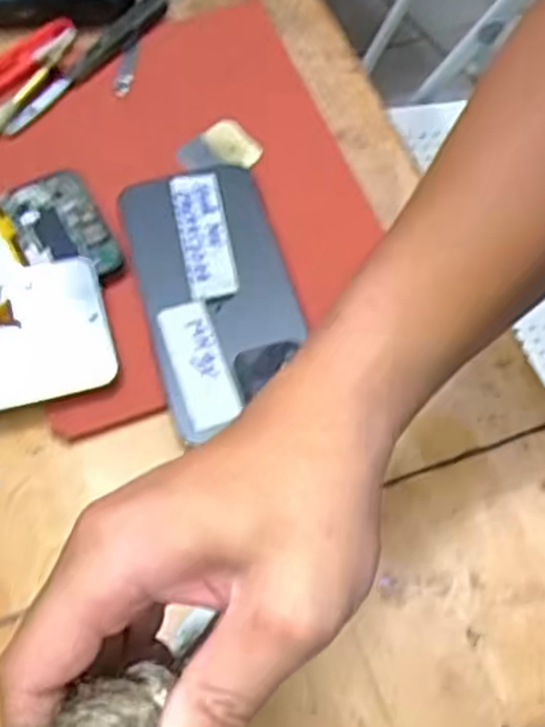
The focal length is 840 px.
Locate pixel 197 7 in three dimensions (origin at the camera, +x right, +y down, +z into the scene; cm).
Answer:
(-4.7, -22.3, 52.9)

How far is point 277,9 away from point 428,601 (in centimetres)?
37.5

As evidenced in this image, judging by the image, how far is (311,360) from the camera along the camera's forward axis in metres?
0.258

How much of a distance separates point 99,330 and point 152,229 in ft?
0.224

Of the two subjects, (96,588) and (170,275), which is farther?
(170,275)

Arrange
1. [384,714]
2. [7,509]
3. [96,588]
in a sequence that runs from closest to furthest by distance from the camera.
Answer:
[96,588] < [384,714] < [7,509]

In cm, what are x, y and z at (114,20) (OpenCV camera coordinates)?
(-9.6, -20.9, 51.6)

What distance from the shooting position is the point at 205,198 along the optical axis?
455 mm

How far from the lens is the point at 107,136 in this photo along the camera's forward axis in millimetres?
485

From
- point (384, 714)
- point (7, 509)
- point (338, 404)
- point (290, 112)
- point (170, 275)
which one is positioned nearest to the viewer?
point (338, 404)

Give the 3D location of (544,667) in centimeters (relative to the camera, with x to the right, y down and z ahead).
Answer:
(11.9, 13.3, 36.4)

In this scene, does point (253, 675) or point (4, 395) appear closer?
point (253, 675)

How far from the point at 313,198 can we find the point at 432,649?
9.82 inches

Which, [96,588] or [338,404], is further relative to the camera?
[338,404]

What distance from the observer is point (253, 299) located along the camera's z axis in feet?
1.421

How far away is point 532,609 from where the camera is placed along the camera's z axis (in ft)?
1.229

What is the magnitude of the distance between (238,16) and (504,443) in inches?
12.25

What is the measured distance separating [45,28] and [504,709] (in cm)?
43.8

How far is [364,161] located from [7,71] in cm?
21.4

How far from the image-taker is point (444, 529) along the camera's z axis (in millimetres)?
392

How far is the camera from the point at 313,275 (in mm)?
453

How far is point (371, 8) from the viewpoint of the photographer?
143.8cm

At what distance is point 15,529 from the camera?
38.7 centimetres
